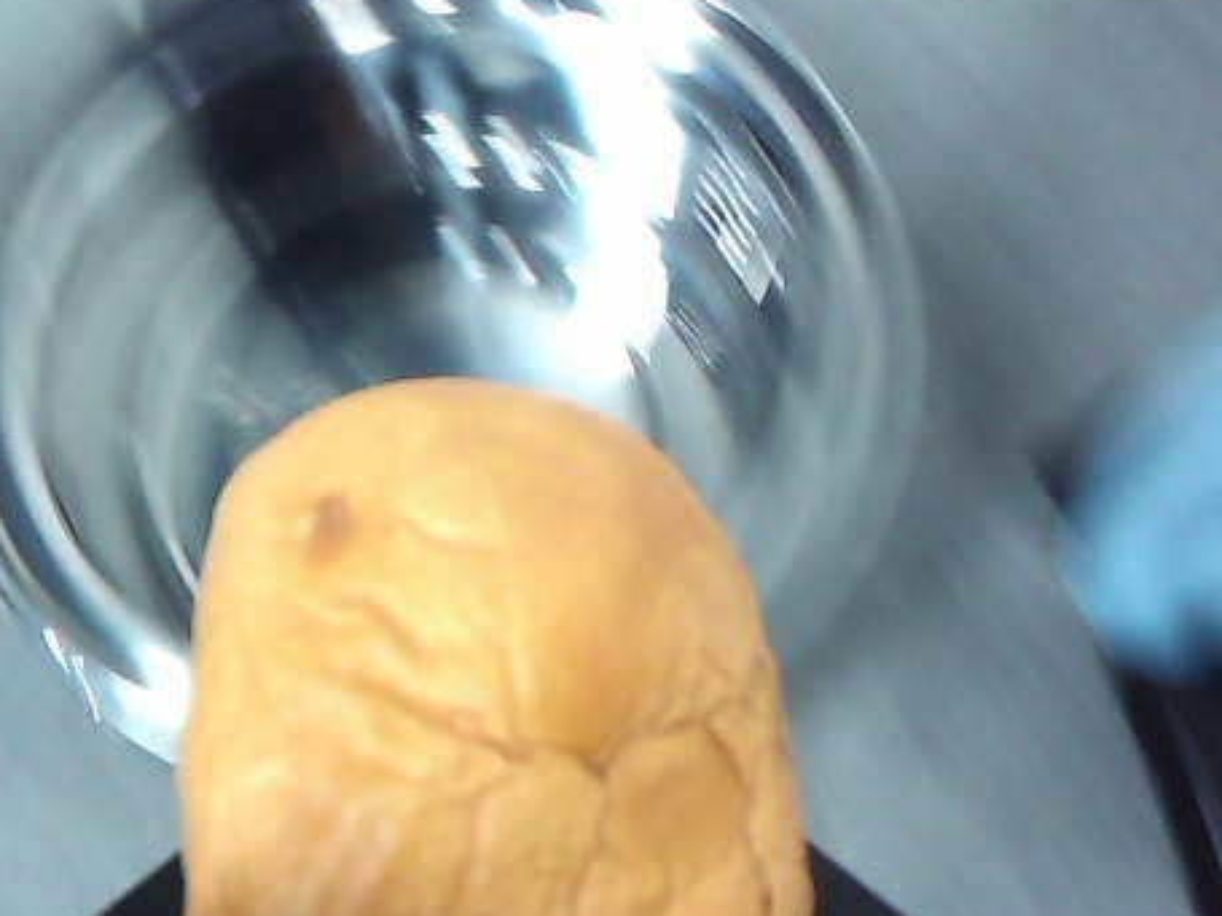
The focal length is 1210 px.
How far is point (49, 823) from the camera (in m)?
0.412
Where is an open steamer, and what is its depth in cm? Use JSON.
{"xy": [447, 294], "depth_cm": 39.6}
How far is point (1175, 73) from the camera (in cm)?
44.1
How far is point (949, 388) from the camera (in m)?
0.422
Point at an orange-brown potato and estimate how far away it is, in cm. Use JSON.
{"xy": [498, 807], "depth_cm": 8.8}
